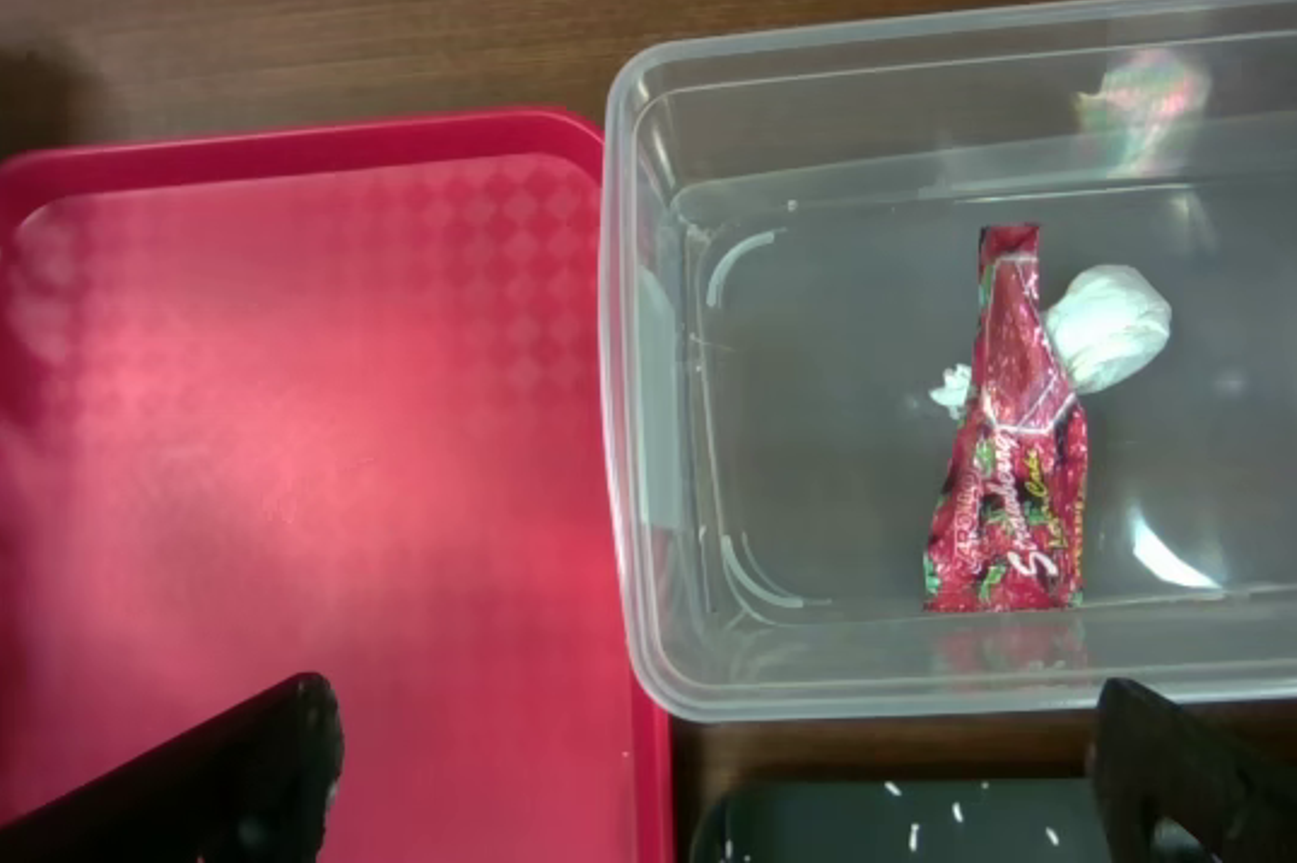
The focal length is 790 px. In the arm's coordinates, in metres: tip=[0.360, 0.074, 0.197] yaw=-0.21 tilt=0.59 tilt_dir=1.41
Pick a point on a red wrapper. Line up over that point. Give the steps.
Red wrapper: pixel (1006, 533)
Spot straight below the gripper: (733, 604)
Error right in the picture ≈ 0.095 m
Error up in the picture ≈ 0.026 m
Picture right, in the arm's axes = (cos(yaw), sin(yaw)) = (cos(-0.21), sin(-0.21)) = (0.978, -0.208)
Picture up, in the arm's axes = (-sin(yaw), cos(yaw)) = (0.208, 0.978)
Move = error right × picture right + error up × picture up = 0.095 × (0.978, -0.208) + 0.026 × (0.208, 0.978) = (0.098, 0.006) m
Target = tip + move = (0.360, 0.074) + (0.098, 0.006) = (0.458, 0.080) m
Distance to move = √(0.098² + 0.006²) = 0.098 m
Already lined up (within 0.02 m)? 0.098 ≥ 0.02, so no
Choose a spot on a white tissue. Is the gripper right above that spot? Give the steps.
White tissue: pixel (1110, 319)
Spot straight below the gripper: (733, 604)
Error right in the picture ≈ 0.130 m
Error up in the picture ≈ 0.099 m
Picture right, in the arm's axes = (cos(yaw), sin(yaw)) = (cos(-0.21), sin(-0.21)) = (0.978, -0.208)
Picture up, in the arm's axes = (-sin(yaw), cos(yaw)) = (0.208, 0.978)
Move = error right × picture right + error up × picture up = 0.130 × (0.978, -0.208) + 0.099 × (0.208, 0.978) = (0.148, 0.070) m
Target = tip + move = (0.360, 0.074) + (0.148, 0.070) = (0.508, 0.144) m
Distance to move = √(0.148² + 0.070²) = 0.164 m
Lined up (within 0.02 m)? 0.164 ≥ 0.02, so no
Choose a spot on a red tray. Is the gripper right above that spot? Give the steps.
Red tray: pixel (278, 490)
Spot straight below the gripper: (733, 604)
Error right in the picture ≈ -0.182 m
Error up in the picture ≈ 0.042 m
Picture right, in the arm's axes = (cos(yaw), sin(yaw)) = (cos(-0.21), sin(-0.21)) = (0.978, -0.208)
Picture up, in the arm's axes = (-sin(yaw), cos(yaw)) = (0.208, 0.978)
Move = error right × picture right + error up × picture up = -0.182 × (0.978, -0.208) + 0.042 × (0.208, 0.978) = (-0.169, 0.079) m
Target = tip + move = (0.360, 0.074) + (-0.169, 0.079) = (0.191, 0.153) m
Distance to move = √((-0.169)² + 0.079²) = 0.187 m
Lined up (within 0.02 m)? 0.187 ≥ 0.02, so no
